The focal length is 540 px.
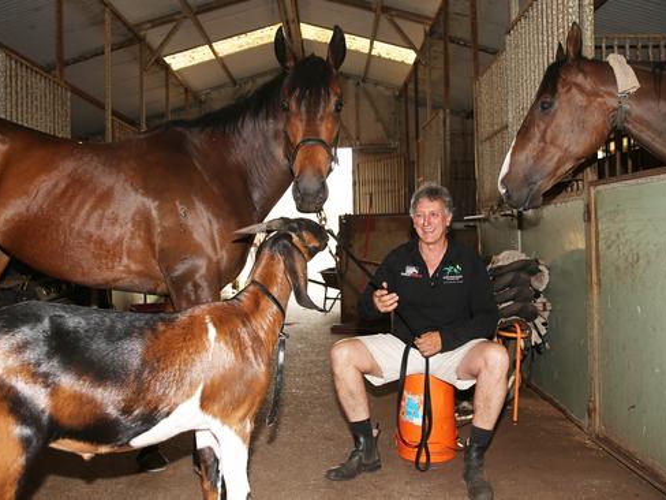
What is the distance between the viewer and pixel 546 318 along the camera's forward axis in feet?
12.9

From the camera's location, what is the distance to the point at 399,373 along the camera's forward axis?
300 cm

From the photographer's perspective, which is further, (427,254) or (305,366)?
(305,366)

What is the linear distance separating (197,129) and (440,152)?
585cm

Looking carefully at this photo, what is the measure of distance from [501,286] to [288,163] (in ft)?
5.43

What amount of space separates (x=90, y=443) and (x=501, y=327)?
263 cm

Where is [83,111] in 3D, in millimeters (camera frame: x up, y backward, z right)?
(3011, -11747, -5416)

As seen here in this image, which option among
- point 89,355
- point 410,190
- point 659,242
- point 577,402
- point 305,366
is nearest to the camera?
point 89,355

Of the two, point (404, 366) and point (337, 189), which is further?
point (337, 189)

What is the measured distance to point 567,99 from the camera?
301 centimetres

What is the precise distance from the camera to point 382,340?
3.00 meters

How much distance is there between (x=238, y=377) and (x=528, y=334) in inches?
91.5

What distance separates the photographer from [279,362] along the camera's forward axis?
82.6 inches

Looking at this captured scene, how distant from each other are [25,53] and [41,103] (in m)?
3.99

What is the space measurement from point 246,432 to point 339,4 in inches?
394

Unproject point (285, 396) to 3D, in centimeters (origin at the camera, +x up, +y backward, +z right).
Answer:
(-118, -437, -38)

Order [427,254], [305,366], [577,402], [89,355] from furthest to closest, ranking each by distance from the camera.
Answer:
[305,366]
[577,402]
[427,254]
[89,355]

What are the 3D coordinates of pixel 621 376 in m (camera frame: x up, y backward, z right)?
(-0.67, -2.90, 1.54)

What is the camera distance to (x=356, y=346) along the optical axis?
2933 millimetres

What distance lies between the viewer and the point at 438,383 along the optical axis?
2.99m

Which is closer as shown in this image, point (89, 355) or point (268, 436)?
point (89, 355)

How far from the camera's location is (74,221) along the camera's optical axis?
284 cm

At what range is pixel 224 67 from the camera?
529 inches
